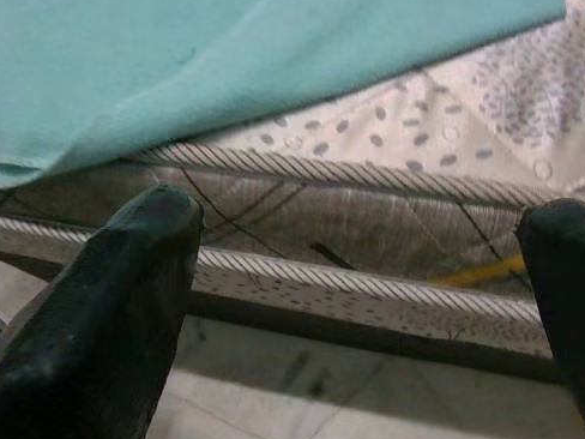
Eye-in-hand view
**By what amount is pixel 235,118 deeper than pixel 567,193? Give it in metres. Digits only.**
0.033

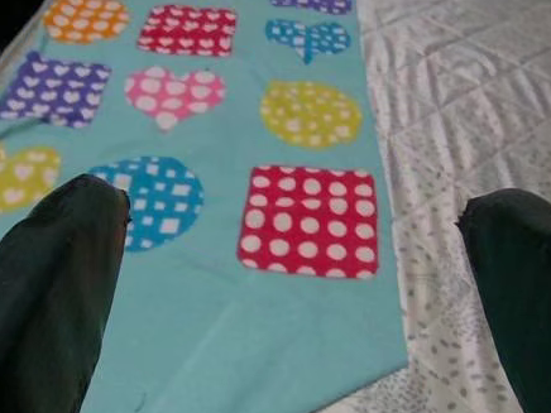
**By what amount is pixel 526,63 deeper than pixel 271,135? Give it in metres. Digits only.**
0.157

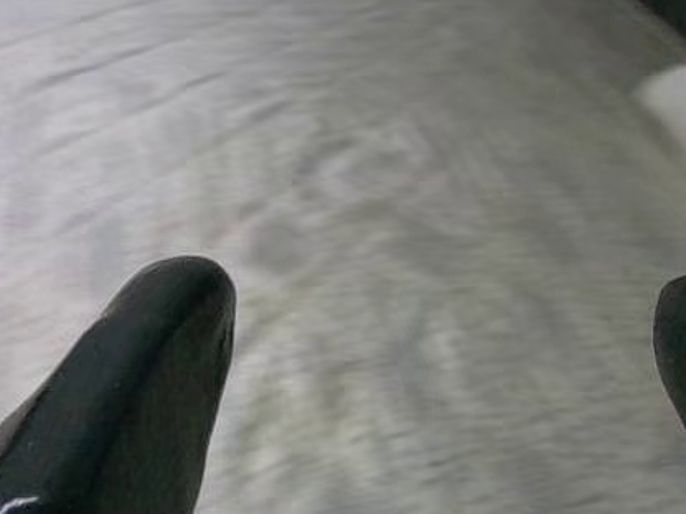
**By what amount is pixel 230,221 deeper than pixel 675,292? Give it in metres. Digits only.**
0.522

